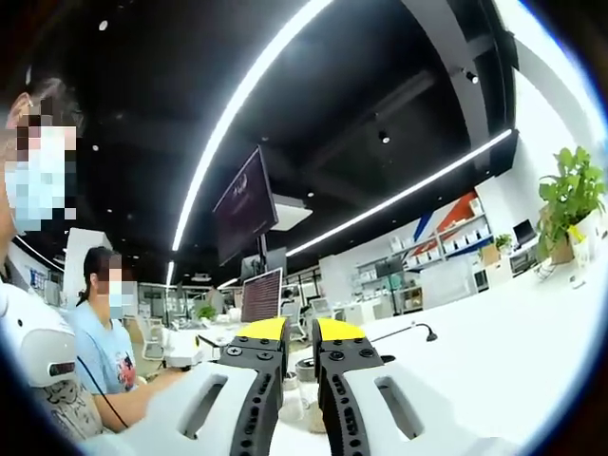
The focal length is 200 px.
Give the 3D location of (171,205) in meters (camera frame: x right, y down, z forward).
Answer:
(-2.728, -0.520, 3.479)

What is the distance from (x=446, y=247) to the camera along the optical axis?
4230mm

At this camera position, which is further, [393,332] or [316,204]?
[316,204]

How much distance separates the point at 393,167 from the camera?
351.3 cm

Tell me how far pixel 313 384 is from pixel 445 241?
5558 mm

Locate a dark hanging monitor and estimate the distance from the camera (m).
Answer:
[248,203], 0.849 m

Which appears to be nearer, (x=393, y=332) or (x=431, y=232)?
(x=393, y=332)

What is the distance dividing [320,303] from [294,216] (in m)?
1.988

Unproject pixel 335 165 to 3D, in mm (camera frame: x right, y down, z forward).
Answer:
(567, -1141, 3358)

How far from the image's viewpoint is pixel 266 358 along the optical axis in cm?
7.7

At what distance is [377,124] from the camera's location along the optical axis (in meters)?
2.583

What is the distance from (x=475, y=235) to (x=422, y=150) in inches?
103.44

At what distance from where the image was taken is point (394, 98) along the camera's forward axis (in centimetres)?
212.1

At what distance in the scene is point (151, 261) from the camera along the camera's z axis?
5.576 metres

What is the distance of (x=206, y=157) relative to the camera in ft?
6.836

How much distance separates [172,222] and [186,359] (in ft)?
15.579

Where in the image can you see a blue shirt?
[106,344]

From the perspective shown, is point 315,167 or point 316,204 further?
point 316,204

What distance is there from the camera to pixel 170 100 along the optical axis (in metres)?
1.656
